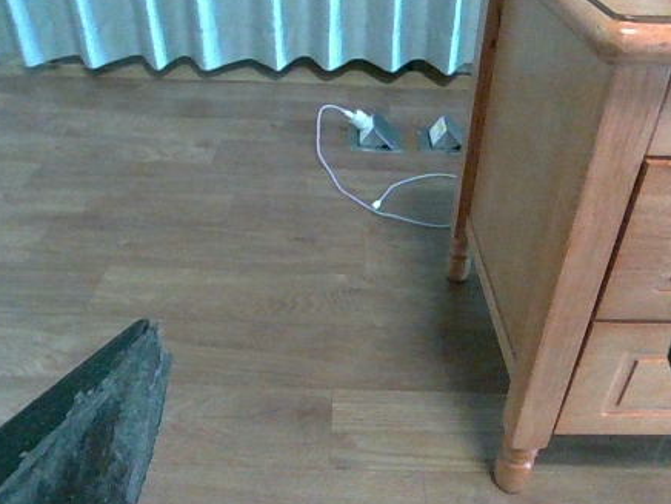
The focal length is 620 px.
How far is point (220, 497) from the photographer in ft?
2.24

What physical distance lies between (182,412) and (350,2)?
3.980 ft

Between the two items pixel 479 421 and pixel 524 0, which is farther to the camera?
pixel 479 421

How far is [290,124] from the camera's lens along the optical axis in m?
1.47

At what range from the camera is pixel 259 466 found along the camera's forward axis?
713 mm

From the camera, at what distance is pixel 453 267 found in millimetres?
970

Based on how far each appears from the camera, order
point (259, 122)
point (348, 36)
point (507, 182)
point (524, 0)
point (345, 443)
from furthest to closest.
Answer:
point (348, 36) → point (259, 122) → point (345, 443) → point (507, 182) → point (524, 0)

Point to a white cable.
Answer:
(345,193)

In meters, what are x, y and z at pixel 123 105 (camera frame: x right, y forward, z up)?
(-0.538, 1.555, 0.373)

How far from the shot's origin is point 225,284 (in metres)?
0.98

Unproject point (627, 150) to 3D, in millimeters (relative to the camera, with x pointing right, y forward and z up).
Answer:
(197, 406, 69)

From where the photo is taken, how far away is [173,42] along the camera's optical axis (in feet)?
5.43

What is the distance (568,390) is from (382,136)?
914 mm

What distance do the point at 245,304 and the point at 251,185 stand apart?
1.178 ft

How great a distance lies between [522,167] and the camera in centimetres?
58.5

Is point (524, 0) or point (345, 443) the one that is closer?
point (524, 0)

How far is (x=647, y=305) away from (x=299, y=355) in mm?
480

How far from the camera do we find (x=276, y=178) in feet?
4.11
